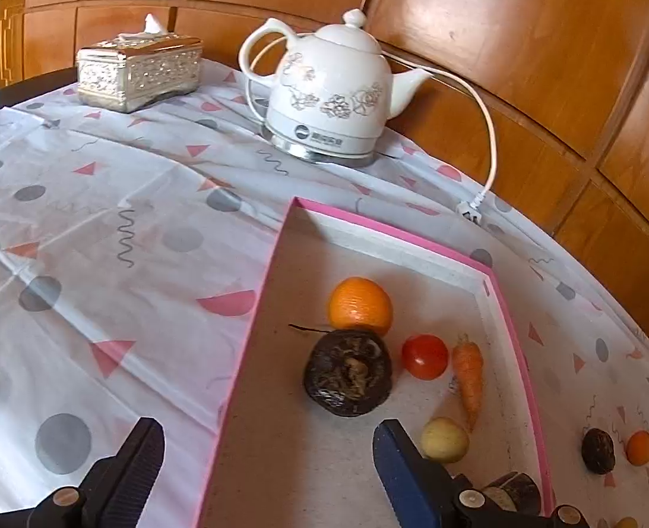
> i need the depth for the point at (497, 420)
Somewhere near 21.2 cm.
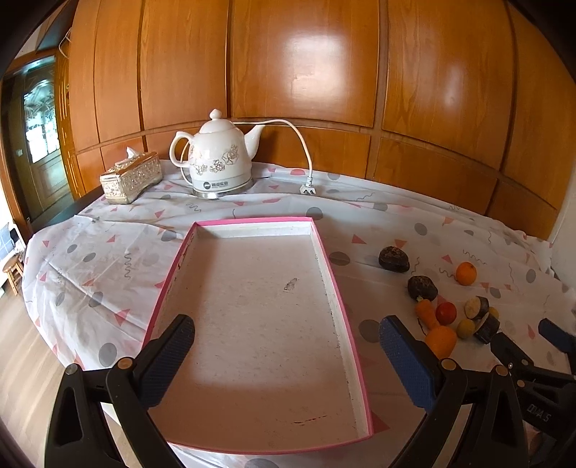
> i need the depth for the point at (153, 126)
Somewhere near 56.0 cm.
